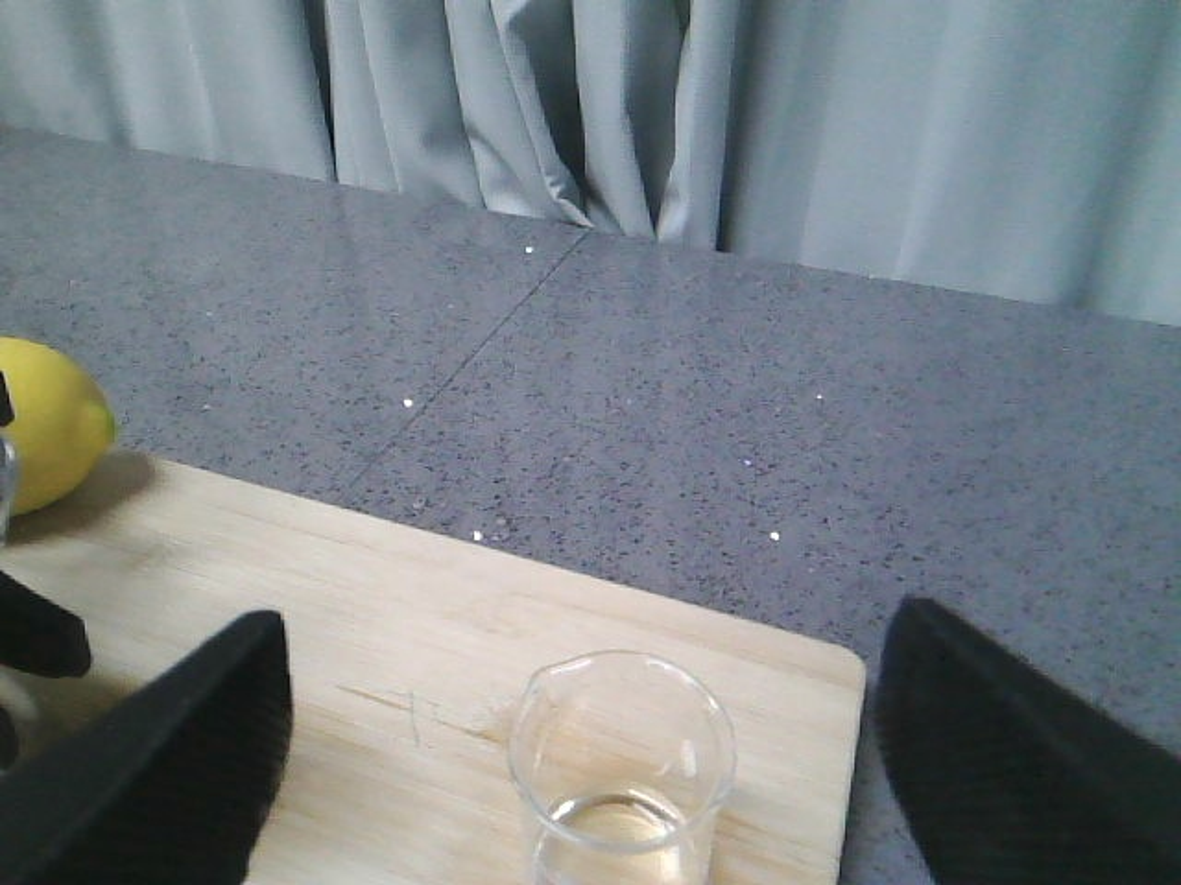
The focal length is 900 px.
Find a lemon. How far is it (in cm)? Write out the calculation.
Position in the image: (59, 432)
Endpoints: (58, 353), (58, 498)
Apparent span = 498 - 353 = 145 px
True span ≈ 5.2 cm
Distance = focal length × true span / apparent span = 900 × 5.2 / 145 = 32.3 cm
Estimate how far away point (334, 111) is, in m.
0.64
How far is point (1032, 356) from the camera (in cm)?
48.7
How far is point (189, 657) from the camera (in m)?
0.10
